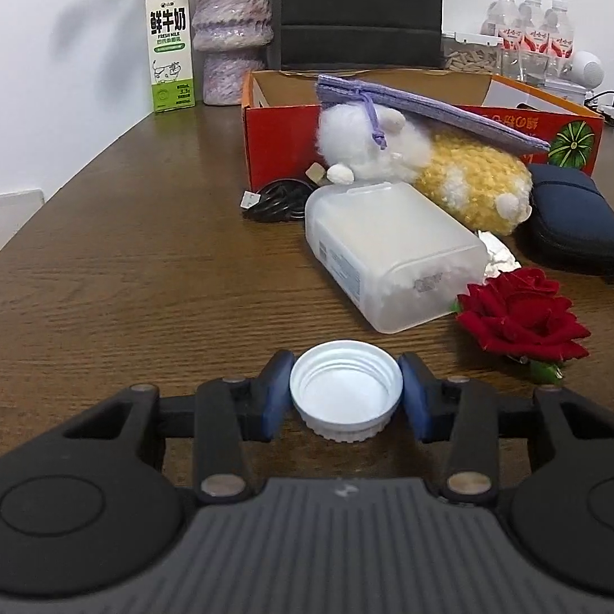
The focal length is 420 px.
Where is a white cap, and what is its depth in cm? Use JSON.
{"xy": [346, 386], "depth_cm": 13.9}
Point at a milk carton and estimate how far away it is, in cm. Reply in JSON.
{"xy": [168, 20], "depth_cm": 56.0}
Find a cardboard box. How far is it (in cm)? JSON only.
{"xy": [281, 111], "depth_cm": 28.4}
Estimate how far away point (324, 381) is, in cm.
14.0
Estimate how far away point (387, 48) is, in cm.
61.4
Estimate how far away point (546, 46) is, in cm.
67.8
